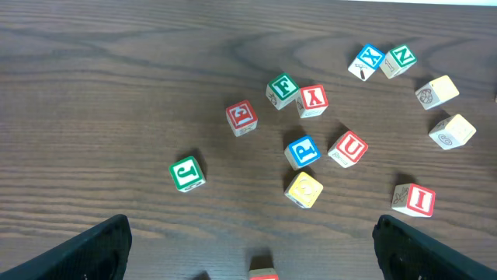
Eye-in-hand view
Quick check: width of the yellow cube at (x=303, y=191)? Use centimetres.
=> 3.3 cm
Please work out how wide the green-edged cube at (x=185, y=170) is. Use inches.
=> 1.2 in
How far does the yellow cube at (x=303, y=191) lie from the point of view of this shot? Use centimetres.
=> 28.3 cm
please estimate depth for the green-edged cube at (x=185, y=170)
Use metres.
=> 0.284 m
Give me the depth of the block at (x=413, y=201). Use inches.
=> 11.2 in
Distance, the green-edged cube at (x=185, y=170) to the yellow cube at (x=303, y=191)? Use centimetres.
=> 13.5 cm
